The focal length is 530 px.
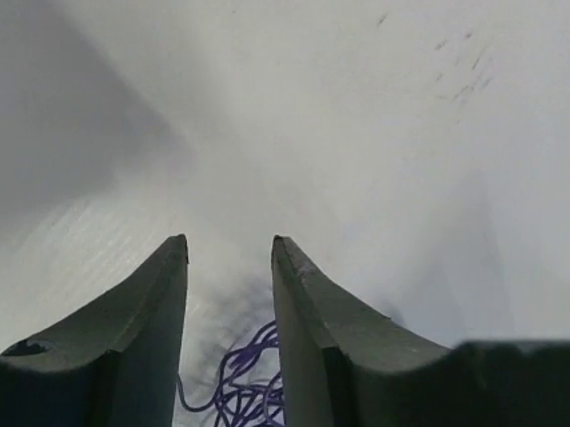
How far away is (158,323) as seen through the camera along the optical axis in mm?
90

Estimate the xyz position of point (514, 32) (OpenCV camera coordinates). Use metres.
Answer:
(0.120, -0.095, 0.281)

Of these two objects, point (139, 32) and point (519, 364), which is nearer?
point (519, 364)

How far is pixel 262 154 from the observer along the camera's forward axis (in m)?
0.19

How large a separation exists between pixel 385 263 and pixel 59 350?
0.24m

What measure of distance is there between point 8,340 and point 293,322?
0.349 ft

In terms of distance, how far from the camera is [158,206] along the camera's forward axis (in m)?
0.17

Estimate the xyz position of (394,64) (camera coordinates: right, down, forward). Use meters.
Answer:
(0.046, -0.063, 0.224)

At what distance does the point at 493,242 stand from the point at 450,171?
4.53 inches

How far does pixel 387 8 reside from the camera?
0.21 m

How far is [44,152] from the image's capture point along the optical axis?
0.14 metres

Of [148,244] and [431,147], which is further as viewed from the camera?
[431,147]

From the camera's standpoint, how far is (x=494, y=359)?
1.34 inches

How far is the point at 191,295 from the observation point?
0.656 feet

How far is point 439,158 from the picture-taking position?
0.28m

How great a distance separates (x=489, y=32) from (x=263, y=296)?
0.561 ft

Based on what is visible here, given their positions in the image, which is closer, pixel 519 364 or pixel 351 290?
pixel 519 364

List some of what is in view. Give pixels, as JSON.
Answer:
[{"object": "purple cable", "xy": [251, 426]}]
